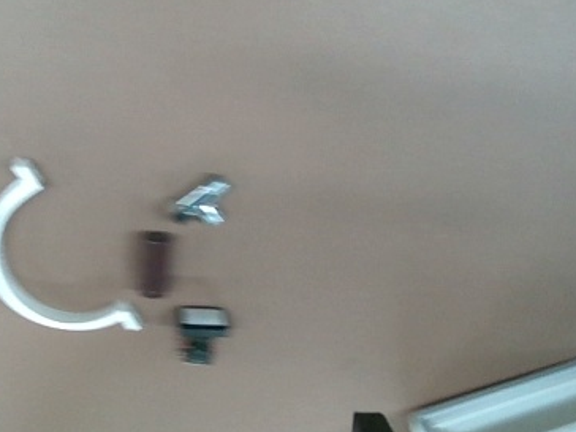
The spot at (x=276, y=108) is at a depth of fifty-eight centimetres.
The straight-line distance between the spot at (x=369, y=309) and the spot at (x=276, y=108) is twenty-five centimetres.
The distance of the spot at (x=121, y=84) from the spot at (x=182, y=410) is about thirty-six centimetres.
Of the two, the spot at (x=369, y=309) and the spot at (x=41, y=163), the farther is the spot at (x=369, y=309).
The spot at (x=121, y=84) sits fifty-four centimetres from the camera.
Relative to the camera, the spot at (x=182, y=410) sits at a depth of sixty-seven centimetres.
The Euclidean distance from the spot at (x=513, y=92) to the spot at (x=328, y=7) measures twenty-one centimetres.
